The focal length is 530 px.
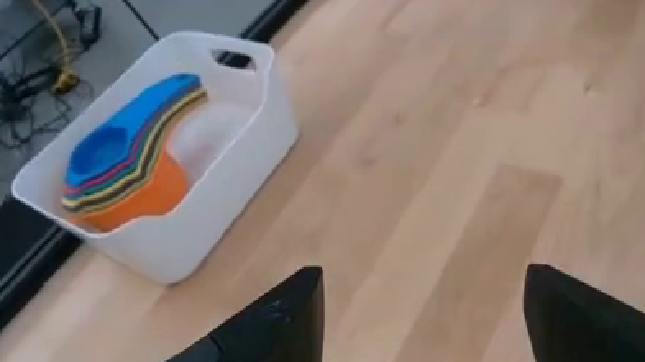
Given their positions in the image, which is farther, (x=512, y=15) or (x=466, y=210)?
(x=512, y=15)

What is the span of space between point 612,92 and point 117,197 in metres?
0.379

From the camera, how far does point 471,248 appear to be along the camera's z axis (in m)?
0.349

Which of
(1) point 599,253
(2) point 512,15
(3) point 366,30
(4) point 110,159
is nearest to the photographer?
(1) point 599,253

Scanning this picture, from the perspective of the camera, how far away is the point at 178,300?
0.405m

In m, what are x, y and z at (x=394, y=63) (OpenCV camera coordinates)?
(0.069, -0.111, 0.502)

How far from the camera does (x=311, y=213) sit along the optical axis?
1.368ft

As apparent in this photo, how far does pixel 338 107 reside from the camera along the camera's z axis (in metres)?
0.488

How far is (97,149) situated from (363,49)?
26.0 centimetres

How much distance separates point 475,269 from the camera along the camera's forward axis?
338mm

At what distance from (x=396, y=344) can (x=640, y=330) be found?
0.266 metres

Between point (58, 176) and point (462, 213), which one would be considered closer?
point (462, 213)

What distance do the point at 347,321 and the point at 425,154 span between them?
149 millimetres

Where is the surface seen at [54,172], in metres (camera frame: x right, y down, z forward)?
(-0.205, -0.006, 0.434)

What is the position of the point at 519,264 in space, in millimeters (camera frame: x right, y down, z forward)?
(127, 54, 329)

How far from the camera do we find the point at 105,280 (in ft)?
1.451

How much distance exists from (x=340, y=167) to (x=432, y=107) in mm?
95

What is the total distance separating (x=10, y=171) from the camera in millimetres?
2219

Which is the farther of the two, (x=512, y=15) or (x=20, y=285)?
(x=512, y=15)

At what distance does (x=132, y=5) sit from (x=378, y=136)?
8.796 ft

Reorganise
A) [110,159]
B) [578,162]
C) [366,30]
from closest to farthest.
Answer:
[578,162] < [110,159] < [366,30]

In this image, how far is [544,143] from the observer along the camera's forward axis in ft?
1.260

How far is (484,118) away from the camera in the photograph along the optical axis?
42.0cm
